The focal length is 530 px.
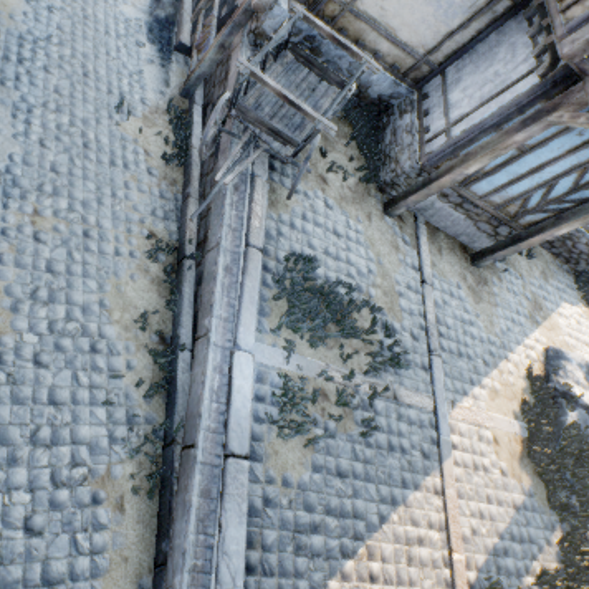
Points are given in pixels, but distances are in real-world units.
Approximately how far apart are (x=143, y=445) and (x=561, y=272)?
11.8 metres

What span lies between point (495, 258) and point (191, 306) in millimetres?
6751

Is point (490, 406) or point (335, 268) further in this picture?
point (490, 406)

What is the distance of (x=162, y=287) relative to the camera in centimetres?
870

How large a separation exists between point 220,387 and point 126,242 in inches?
128

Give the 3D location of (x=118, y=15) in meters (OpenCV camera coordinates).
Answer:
(-4.20, -6.65, 11.68)

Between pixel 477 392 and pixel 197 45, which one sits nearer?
pixel 477 392

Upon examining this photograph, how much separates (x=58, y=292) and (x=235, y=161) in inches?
132

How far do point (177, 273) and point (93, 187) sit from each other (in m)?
2.12

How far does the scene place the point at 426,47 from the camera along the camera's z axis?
10173 mm

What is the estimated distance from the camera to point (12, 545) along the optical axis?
5811 millimetres

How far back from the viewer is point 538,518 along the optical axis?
1032 centimetres

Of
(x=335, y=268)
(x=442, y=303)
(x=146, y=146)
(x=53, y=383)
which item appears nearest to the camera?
(x=53, y=383)

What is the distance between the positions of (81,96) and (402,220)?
6.86 metres

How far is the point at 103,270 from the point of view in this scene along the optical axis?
26.7 ft

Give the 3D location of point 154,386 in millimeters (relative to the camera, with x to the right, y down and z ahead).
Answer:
(-2083, 1323, 7762)

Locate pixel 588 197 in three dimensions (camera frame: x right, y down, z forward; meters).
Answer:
(5.49, -1.89, 10.51)

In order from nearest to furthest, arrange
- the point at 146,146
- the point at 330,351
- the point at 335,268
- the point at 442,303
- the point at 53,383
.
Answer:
1. the point at 53,383
2. the point at 330,351
3. the point at 335,268
4. the point at 146,146
5. the point at 442,303

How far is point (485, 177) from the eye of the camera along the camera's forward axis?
10241mm

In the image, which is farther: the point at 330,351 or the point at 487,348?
the point at 487,348

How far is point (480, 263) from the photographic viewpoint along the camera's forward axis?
38.9ft

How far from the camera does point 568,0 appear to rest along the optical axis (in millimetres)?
7816

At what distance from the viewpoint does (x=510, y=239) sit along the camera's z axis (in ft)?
37.1
